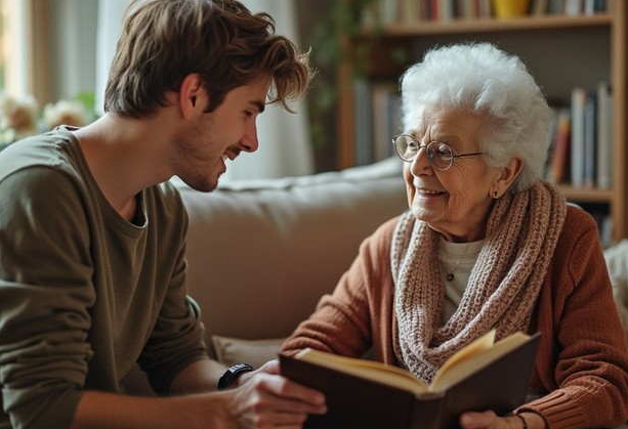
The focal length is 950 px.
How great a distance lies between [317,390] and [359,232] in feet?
3.18

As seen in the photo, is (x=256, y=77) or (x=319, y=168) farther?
(x=319, y=168)

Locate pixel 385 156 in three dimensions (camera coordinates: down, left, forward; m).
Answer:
(-0.21, -0.26, 3.43)

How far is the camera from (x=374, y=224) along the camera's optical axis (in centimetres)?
236

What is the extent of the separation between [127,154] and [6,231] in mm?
252

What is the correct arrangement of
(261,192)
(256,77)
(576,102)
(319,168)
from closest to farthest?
(256,77)
(261,192)
(576,102)
(319,168)

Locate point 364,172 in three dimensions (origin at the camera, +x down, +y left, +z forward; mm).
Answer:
(-115, -138, 2614)

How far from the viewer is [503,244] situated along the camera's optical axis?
5.94ft

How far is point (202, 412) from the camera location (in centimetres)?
139

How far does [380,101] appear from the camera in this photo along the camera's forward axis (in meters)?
3.41

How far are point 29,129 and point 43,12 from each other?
721 millimetres

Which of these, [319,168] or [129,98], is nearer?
[129,98]

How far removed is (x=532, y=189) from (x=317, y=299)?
611 mm

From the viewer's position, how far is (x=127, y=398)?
1.38 meters

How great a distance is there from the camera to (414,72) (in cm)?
194

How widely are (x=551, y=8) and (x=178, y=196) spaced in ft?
5.76

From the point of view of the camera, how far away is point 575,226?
1.82 meters

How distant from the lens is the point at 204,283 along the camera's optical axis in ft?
6.94

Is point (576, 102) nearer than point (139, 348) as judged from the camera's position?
No

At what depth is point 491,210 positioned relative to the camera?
75.0 inches

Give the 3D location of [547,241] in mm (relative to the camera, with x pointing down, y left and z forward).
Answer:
(50, -440, 1790)

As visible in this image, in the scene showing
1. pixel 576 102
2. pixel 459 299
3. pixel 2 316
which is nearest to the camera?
pixel 2 316

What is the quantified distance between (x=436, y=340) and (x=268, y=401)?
54 centimetres
